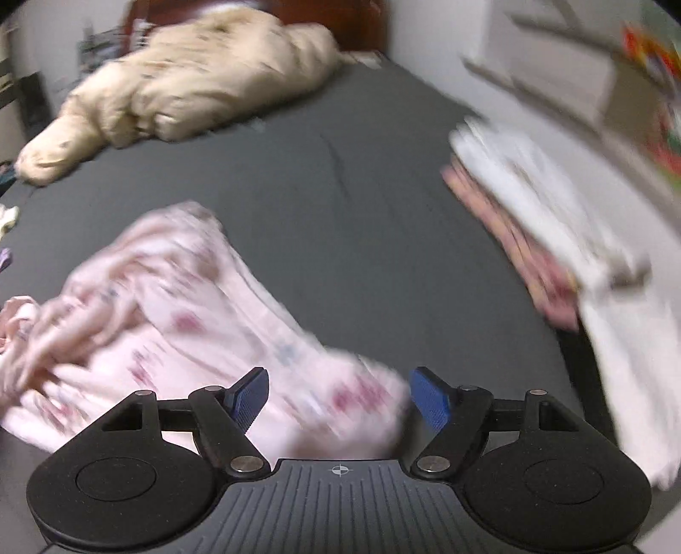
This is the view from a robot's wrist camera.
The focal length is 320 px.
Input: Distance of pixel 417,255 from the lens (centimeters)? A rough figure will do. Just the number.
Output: 34
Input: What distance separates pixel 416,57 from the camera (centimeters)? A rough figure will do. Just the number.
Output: 109
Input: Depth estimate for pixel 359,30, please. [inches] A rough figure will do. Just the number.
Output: 52
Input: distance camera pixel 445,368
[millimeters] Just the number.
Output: 253
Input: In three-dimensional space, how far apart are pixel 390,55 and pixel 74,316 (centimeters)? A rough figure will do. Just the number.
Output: 191
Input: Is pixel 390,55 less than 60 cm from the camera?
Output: No.
